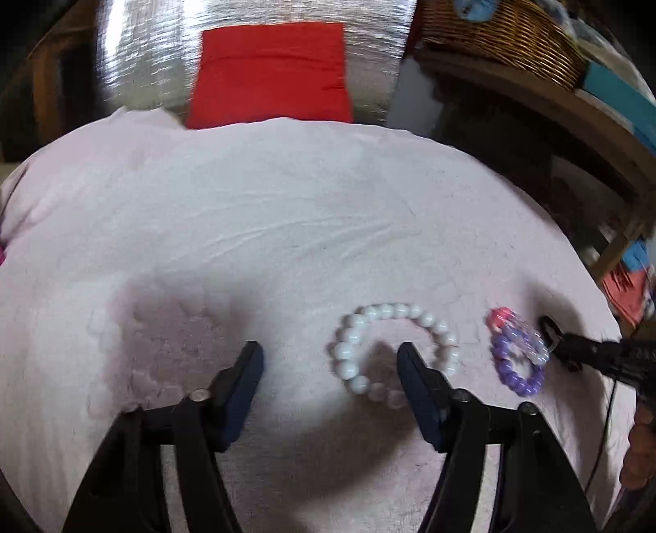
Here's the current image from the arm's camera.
(1) Distance between pixel (x=462, y=232) and pixel (x=178, y=229) please
1: 25.6 cm
2: 42.9 cm
Solution: 1
(2) If I'm looking through this camera, how far away is pixel (x=178, y=229)?
1: 17.3 cm
2: 69.8 cm
3: 34.8 cm
4: 8.6 cm
Solution: 1
(3) closer one? pixel (x=167, y=338) / pixel (x=340, y=258)
1: pixel (x=167, y=338)
2: pixel (x=340, y=258)
Solution: 1
(4) depth from camera for pixel (x=529, y=211)
1: 51.6 cm
2: 31.6 cm
Solution: 2
